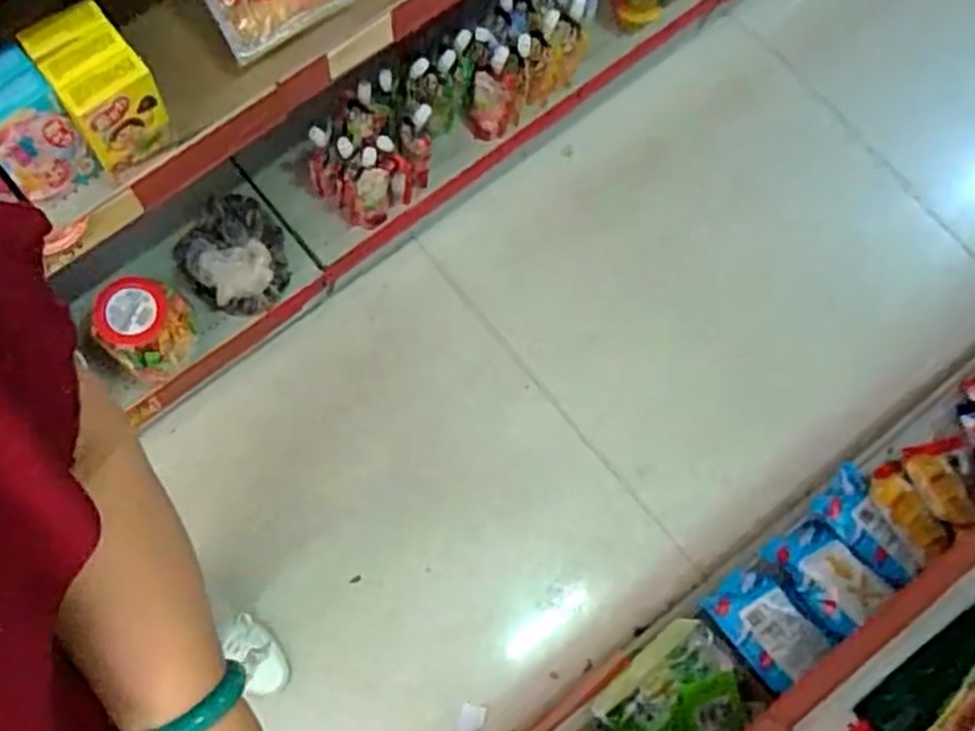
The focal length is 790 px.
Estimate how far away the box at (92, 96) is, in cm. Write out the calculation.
Edge pixels: (54, 14), (149, 156)
Physical size ≈ 17.6 cm
Apparent size = sqrt((149 - 54)^2 + (156 - 14)^2) = 171 px
Distance = focal length * physical size / apparent size = 790 * 17.6 / 171 = 81.3 cm
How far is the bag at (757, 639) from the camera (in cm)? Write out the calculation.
Edge pixels: (722, 580), (806, 672)
Physical size ≈ 17.4 cm
Apparent size = sqrt((806 - 722)^2 + (672 - 580)^2) = 125 px
Distance = focal length * physical size / apparent size = 790 * 17.4 / 125 = 110.0 cm
